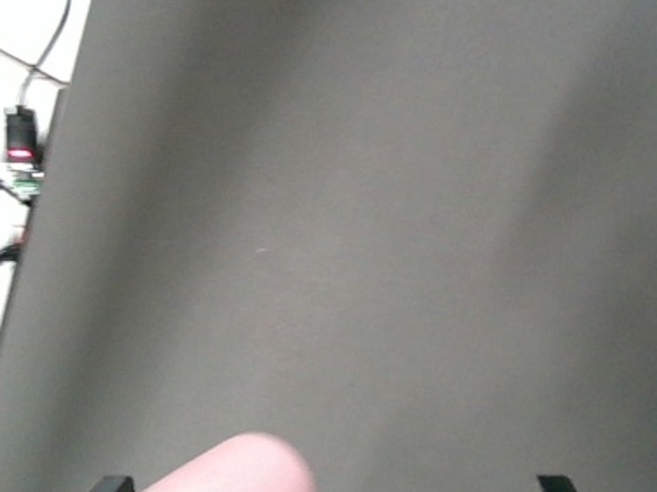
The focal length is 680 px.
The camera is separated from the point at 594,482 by 0.638 metres.
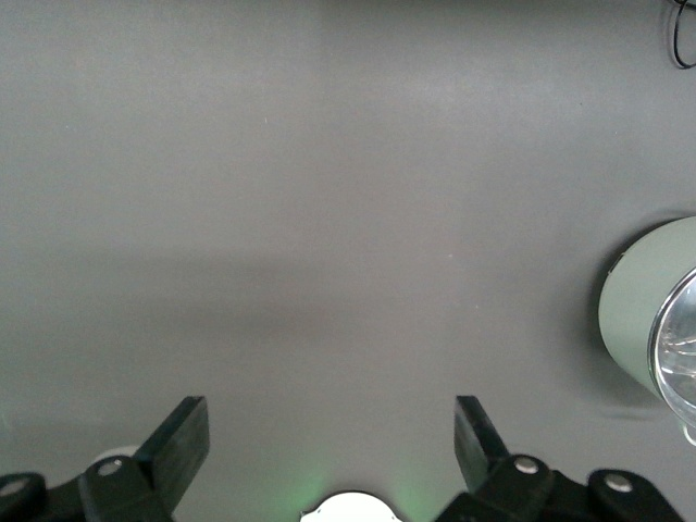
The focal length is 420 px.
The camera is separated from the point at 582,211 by 0.561 metres.
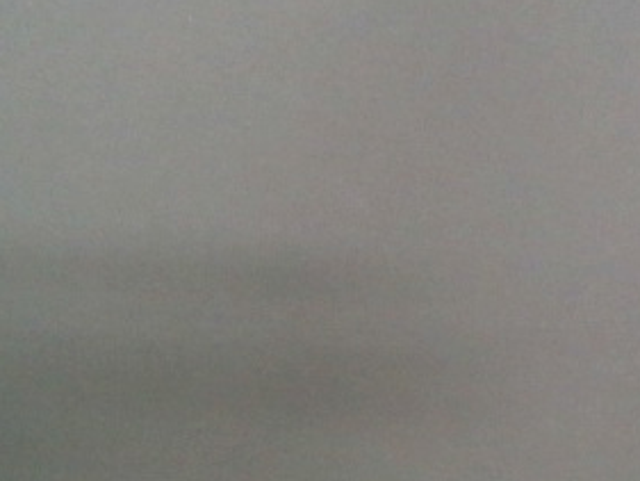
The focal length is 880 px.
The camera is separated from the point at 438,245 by 0.593 metres.
